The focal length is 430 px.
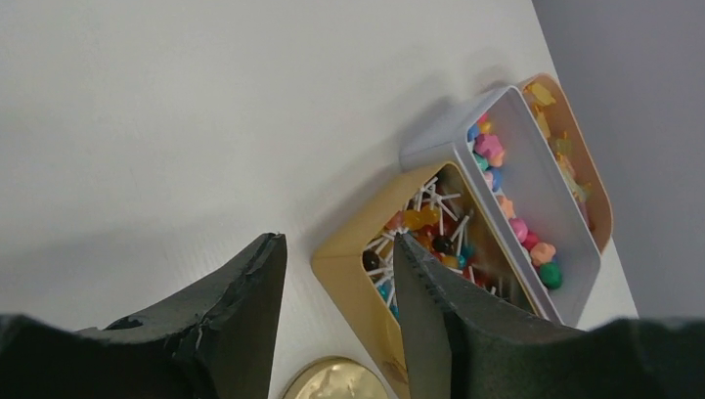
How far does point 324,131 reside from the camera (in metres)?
0.295

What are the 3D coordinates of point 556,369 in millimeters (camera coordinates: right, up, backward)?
(20, -16, -41)

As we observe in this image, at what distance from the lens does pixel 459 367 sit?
0.062 m

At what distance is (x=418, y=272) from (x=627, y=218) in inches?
24.72

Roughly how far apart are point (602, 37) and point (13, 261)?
65.3 centimetres

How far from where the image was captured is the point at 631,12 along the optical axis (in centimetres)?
52.7

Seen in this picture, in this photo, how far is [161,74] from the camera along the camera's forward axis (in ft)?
0.755

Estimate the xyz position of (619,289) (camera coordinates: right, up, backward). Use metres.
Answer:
(0.339, -0.115, -0.544)

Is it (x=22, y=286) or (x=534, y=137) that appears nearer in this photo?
(x=22, y=286)

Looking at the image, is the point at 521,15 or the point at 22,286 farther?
the point at 521,15

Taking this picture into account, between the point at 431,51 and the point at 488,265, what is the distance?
19.6 cm

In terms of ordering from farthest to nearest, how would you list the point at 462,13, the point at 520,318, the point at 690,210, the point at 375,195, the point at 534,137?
the point at 690,210
the point at 462,13
the point at 534,137
the point at 375,195
the point at 520,318

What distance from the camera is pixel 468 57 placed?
42.0 centimetres

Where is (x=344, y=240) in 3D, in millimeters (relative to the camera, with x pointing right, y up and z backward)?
(-5, -25, -265)

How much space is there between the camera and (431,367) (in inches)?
3.21

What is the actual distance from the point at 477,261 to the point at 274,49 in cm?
22.9

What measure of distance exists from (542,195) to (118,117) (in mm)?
343

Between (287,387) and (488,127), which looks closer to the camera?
(287,387)

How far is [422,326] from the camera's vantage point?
90 mm

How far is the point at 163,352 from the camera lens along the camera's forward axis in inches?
1.95

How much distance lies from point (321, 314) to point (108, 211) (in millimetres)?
138

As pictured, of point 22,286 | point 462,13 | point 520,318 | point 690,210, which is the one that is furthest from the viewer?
point 690,210

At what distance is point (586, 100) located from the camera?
1.950 ft
